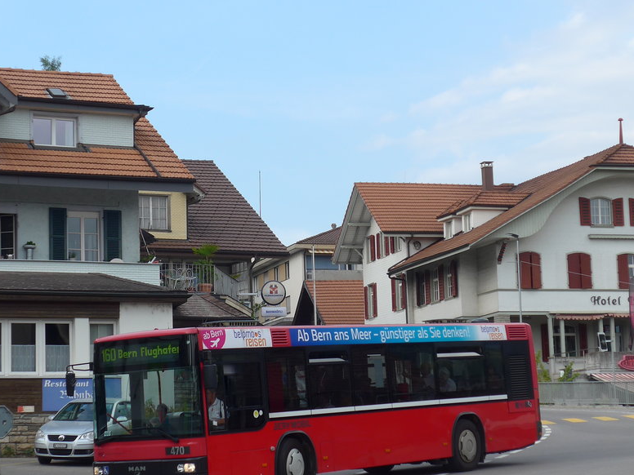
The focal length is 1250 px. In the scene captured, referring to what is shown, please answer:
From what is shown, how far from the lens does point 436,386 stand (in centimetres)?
2368

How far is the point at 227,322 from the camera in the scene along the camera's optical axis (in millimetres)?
41452

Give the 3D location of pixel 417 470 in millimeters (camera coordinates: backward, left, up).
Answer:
(-25335, -2014, -4699)

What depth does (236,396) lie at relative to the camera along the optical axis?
19735 mm

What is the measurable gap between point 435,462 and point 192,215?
102 ft

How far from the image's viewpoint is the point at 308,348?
21.3 m

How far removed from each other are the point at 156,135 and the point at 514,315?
80.9 feet

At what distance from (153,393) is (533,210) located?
4295 cm

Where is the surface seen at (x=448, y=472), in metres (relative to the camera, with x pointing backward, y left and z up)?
(-23.90, -2.50, -4.47)

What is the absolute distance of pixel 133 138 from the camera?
1598 inches

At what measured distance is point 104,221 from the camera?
39025mm

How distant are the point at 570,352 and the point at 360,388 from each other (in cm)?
4272

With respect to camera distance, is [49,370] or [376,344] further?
[49,370]

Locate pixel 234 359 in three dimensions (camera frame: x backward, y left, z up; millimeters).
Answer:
(-19905, 1307, -1944)

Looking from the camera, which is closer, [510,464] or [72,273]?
[510,464]

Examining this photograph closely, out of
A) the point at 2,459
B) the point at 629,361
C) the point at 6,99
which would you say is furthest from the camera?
the point at 629,361

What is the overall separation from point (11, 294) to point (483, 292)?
112 ft

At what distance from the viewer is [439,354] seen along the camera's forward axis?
2389 cm

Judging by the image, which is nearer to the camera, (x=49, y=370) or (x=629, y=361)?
(x=49, y=370)

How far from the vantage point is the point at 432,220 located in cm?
6967

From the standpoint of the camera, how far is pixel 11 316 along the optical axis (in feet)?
107

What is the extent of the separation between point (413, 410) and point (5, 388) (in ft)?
44.4

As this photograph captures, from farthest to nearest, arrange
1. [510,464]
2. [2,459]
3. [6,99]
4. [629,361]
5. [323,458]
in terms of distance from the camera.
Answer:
[629,361], [6,99], [2,459], [510,464], [323,458]
